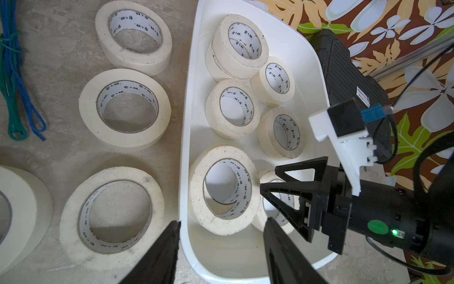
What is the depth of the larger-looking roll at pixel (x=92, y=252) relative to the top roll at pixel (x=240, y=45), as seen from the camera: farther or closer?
Closer.
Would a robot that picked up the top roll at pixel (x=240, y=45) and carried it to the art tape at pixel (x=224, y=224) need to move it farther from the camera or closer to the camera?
Closer.
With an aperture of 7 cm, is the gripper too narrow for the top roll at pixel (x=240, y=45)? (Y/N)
Y.
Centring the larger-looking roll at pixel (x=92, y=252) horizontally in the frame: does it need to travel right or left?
Right.
